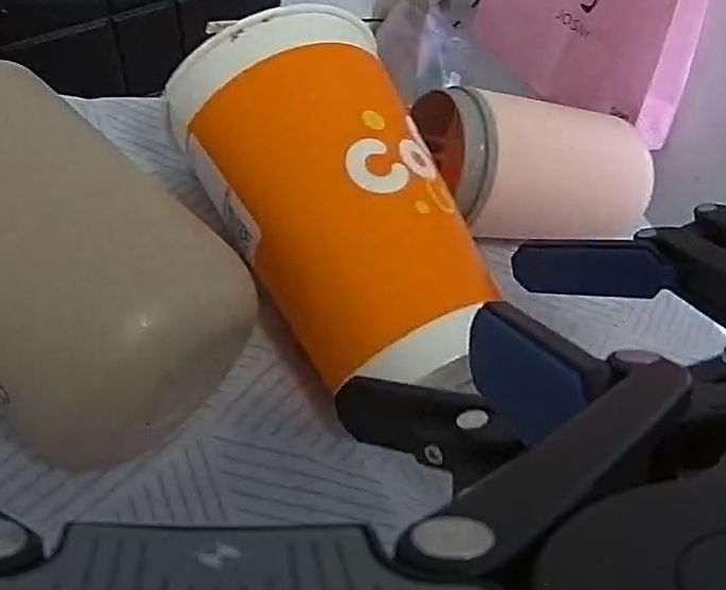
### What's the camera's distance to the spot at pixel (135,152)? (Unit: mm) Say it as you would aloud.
three hundred four millimetres

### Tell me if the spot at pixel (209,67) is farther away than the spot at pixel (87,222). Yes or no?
yes

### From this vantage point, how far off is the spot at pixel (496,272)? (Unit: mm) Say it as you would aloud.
three hundred thirty-nine millimetres

